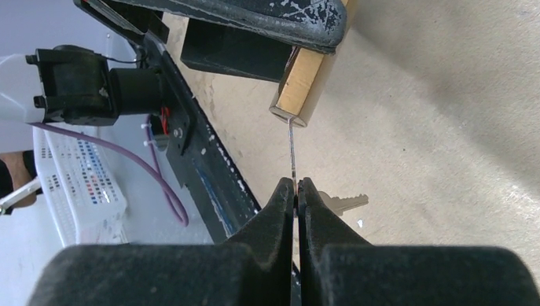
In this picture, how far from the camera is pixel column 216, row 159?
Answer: It's 40.6 cm away.
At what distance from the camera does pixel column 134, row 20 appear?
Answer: Somewhere near 14.6 cm.
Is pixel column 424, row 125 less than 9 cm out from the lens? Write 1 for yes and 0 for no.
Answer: 0
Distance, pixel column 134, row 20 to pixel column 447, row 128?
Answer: Straight line: 16.3 cm.
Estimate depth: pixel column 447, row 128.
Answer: About 17.9 cm.
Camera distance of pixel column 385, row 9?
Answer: 19.9 cm or so.
